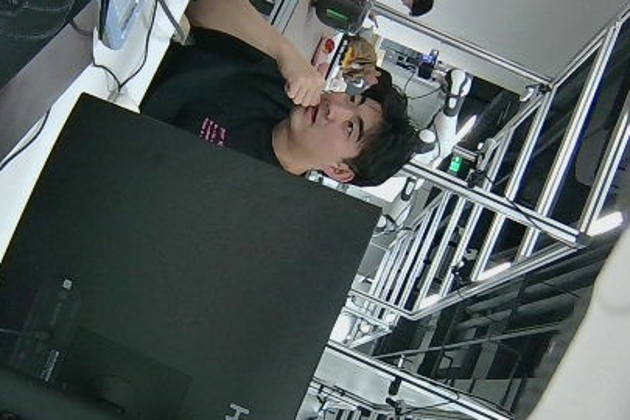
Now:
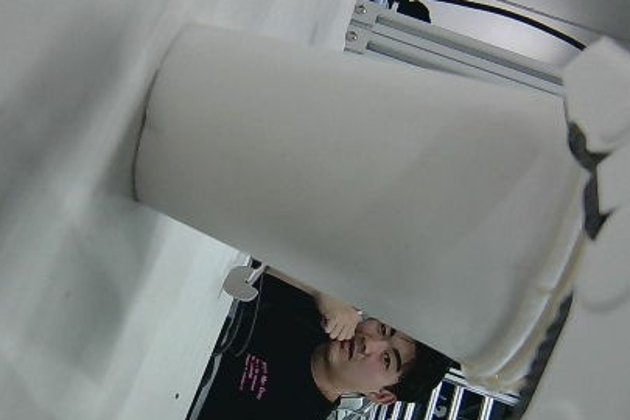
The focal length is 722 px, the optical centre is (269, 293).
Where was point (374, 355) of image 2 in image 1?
[337, 122]
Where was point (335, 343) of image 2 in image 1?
[298, 109]
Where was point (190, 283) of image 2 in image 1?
out of view
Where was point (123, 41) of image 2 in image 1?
out of view
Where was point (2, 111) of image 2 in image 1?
out of view
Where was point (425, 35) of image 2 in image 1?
out of view
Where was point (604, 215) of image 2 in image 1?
on the gripper
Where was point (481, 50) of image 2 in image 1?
out of view
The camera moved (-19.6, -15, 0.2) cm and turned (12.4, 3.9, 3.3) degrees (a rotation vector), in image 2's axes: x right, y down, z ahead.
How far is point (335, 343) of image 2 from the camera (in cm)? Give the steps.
In image 1: (298, 109)
Lens distortion: small
Corrected for the turn = (298, 109) rotated by (-12.4, -3.9, -3.3) degrees = (243, 269)
Disparity in x = 243 - 335 = -92 px
Pixels from centre = 243 - 269 = -26 px
Depth = (focal length * move right - pixels from centre * move ahead) / disparity = (722 * (-19.6) - (-26) * 0.2) / (-92) = (-14151.2 - (-5.2)) / (-92) = -14146 / (-92) = 153.8 cm
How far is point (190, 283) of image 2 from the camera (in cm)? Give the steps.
In image 1: out of view, so can't triangulate
Estimated depth ≈ 33.9 cm
